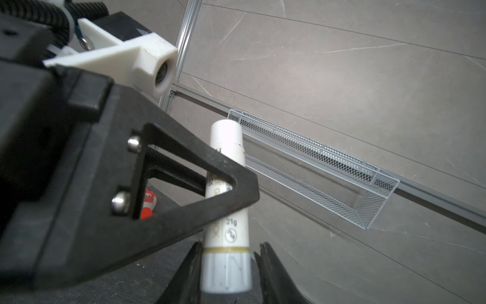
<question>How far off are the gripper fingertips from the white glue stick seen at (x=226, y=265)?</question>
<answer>Measured from the fingertips, the white glue stick seen at (x=226, y=265) is 16 millimetres away.</answer>
